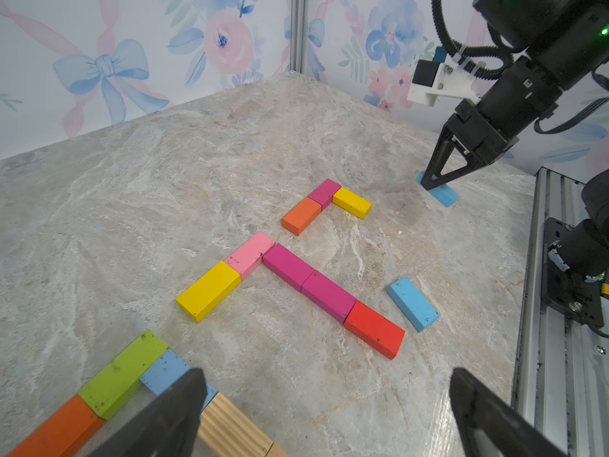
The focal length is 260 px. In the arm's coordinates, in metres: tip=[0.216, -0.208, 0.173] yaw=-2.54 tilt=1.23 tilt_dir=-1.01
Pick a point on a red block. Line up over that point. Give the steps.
Red block: at (374, 329)
Going straight down, the gripper lands at: (305, 441)
Offset right in the image ≈ 0.067 m
Offset up in the image ≈ 0.087 m
Image right, in the arm's axes = (cos(yaw), sin(yaw)) = (cos(-2.54), sin(-2.54)) = (-0.824, -0.566)
Image up, in the arm's axes = (-sin(yaw), cos(yaw)) = (0.566, -0.824)
Move = offset right × image right + offset up × image up = 0.067 × (-0.824, -0.566) + 0.087 × (0.566, -0.824) = (-0.006, -0.110) m
New position = tip + move = (0.216, -0.208) + (-0.006, -0.110) = (0.210, -0.318) m
Distance to move = √((-0.006)² + (-0.110)²) = 0.110 m
Already lined up (within 0.02 m)? 0.110 ≥ 0.02, so no
